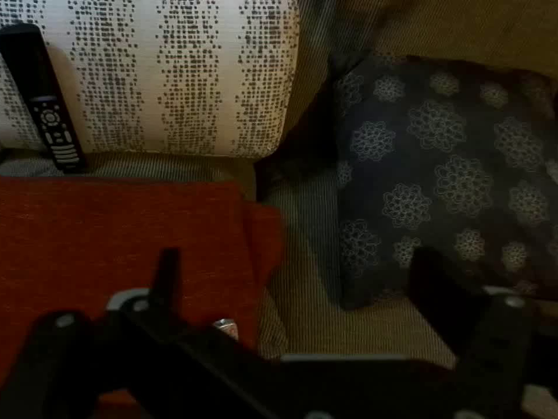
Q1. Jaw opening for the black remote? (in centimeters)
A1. ~5.5 cm

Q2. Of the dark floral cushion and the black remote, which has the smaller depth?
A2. The black remote

